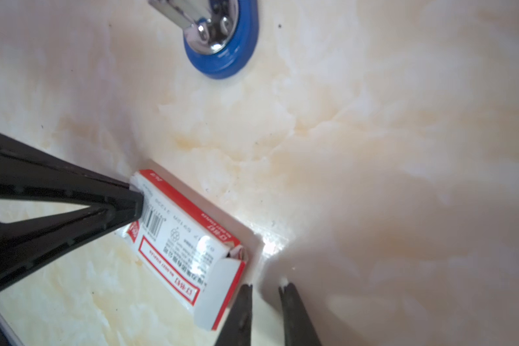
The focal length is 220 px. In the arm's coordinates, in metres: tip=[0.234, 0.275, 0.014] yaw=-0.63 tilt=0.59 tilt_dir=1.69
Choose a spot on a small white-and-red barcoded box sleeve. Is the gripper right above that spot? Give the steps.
Small white-and-red barcoded box sleeve: at (193, 254)
Spot straight below the gripper: (271, 288)
Gap right in the picture ~ -0.034 m
Gap up in the picture ~ 0.014 m
Picture right, in the arm's axes = (cos(yaw), sin(yaw)) = (cos(-0.63), sin(-0.63)) = (0.808, -0.589)
Picture up, in the arm's axes = (-sin(yaw), cos(yaw)) = (0.589, 0.808)
Move = gap right * picture right + gap up * picture up = -0.034 * (0.808, -0.589) + 0.014 * (0.589, 0.808) = (-0.019, 0.031) m
New position = tip + move = (0.234, 0.275) + (-0.019, 0.031) = (0.215, 0.306) m
Distance to move = sqrt((-0.019)**2 + 0.031**2) = 0.036 m
Lined up (within 0.02 m)? 0.036 >= 0.02, so no
